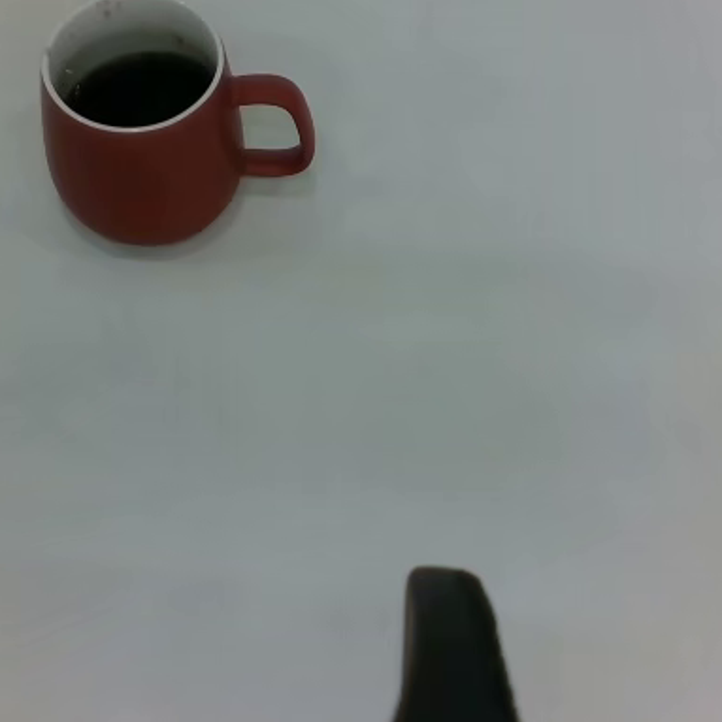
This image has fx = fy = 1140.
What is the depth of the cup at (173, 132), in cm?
51.6
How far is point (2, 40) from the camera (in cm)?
62.1
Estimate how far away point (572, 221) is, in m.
0.57
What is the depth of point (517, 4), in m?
0.65
